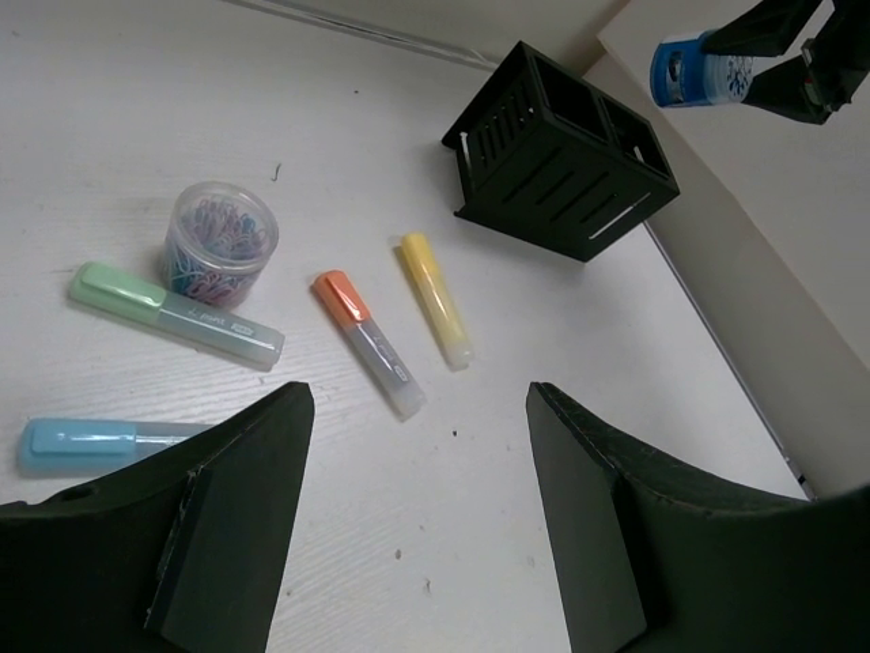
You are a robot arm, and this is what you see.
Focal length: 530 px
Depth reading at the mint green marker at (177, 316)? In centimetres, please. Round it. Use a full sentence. Relative to the camera, the mint green marker at (177, 316) sits at a depth of 31 centimeters.
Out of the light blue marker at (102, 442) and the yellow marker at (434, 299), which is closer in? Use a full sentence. Weighing the light blue marker at (102, 442) against the yellow marker at (434, 299) for camera distance, the nearer is the light blue marker.
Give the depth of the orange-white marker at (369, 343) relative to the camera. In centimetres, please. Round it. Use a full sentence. The range from the camera to the orange-white marker at (369, 343) is 38 centimeters.
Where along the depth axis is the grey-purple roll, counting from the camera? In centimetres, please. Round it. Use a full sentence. The depth of the grey-purple roll is 31 centimeters.
